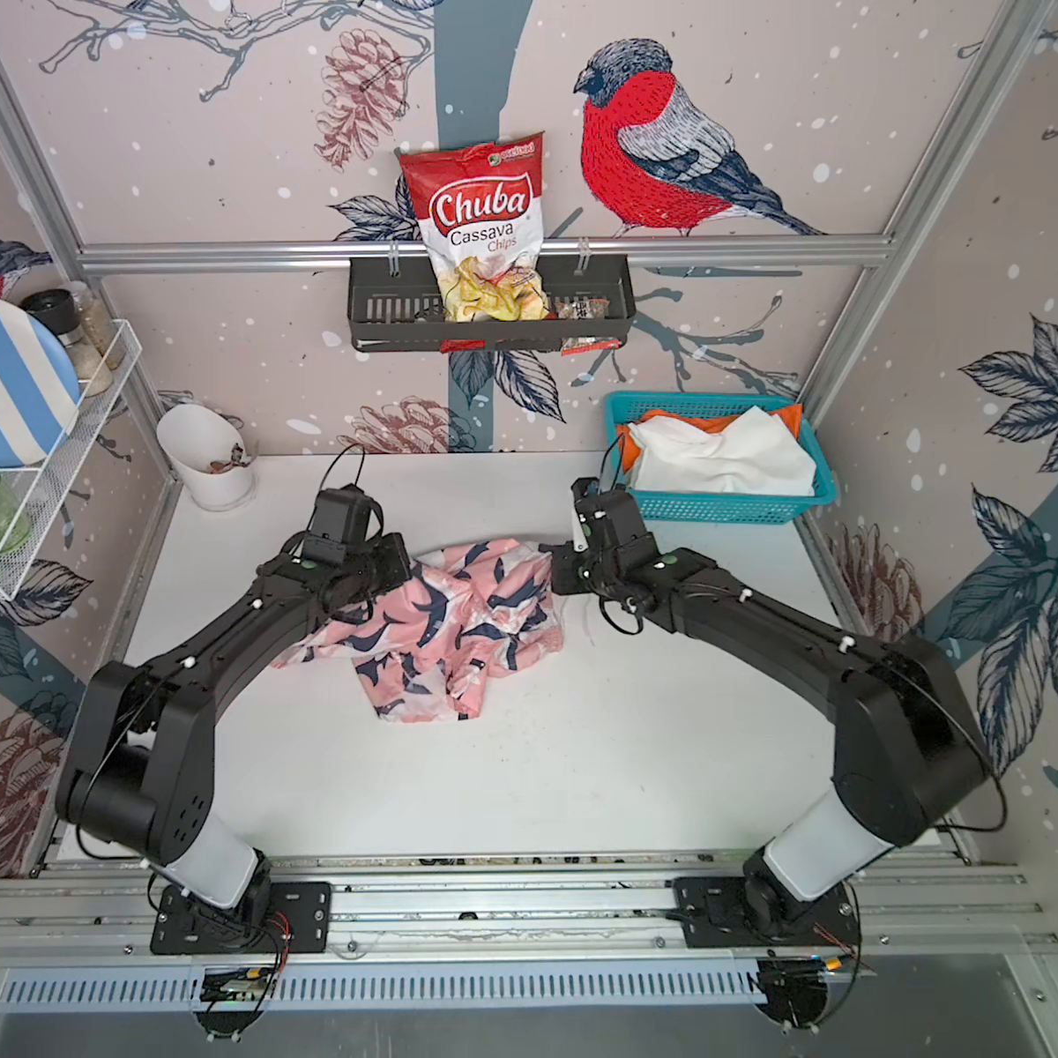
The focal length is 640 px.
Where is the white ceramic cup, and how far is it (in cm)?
(207, 450), 109.8 cm
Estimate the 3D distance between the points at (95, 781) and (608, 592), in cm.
52.0
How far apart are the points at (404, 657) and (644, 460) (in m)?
0.519
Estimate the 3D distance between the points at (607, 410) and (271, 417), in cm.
63.5
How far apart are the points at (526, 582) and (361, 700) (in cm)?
29.5
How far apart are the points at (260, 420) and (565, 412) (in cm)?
58.5
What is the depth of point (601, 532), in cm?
70.7
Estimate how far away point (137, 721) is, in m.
0.500
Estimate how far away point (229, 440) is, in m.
1.123
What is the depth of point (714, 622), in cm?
58.7
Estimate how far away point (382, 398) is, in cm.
119.5
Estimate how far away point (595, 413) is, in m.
1.229
